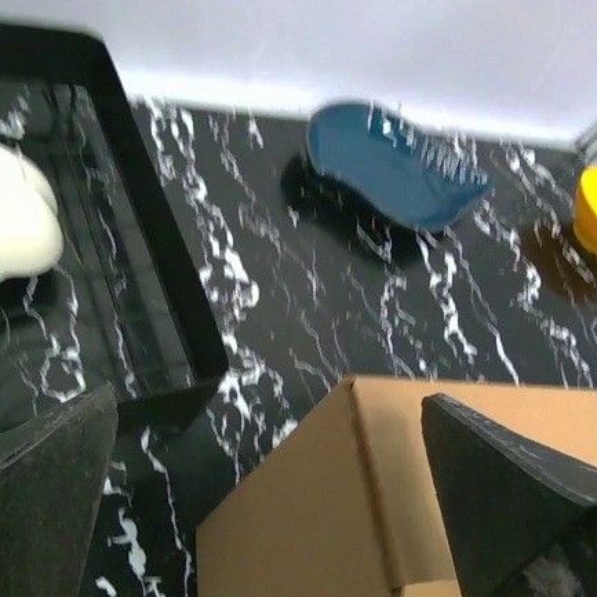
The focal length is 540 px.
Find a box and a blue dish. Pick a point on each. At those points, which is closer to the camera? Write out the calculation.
Box: pixel (323, 554), depth ≈ 16.5 cm
Blue dish: pixel (408, 173), depth ≈ 53.8 cm
Depths: 16.5 < 53.8
Closer: box
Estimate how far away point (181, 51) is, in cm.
46.5
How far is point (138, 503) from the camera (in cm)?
29.5
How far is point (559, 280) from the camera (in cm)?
56.0
